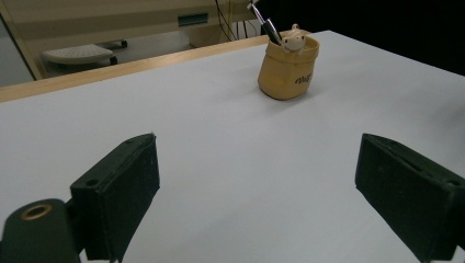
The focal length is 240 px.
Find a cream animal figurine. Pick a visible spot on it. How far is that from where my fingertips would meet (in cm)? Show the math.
Where the fingertips would meet: pixel (253, 147), depth: about 11.4 cm
Cream animal figurine: pixel (293, 43), depth: about 30.5 cm
Forward = object depth - fingertip depth = 30.5 - 11.4 = 19.1 cm
Right of the fingertips: about 6.8 cm
Down from the fingertips: about -12.1 cm
Total distance = sqrt(forward^2 + right^2 + down^2) = sqrt(19.1^2 + 6.8^2 + (-12.1)^2) = 23.6 cm
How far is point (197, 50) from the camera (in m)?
0.540
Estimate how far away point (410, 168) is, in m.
0.069
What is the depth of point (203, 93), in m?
0.369
